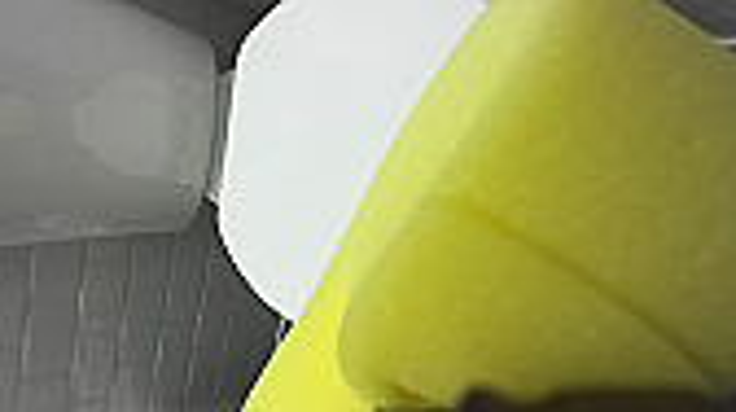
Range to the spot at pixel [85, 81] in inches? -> 19.8 inches
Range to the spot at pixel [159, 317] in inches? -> 33.0 inches
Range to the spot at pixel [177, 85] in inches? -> 22.6 inches
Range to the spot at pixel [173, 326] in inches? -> 34.0 inches
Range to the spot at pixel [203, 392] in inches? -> 38.0 inches
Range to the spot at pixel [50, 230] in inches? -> 21.0 inches
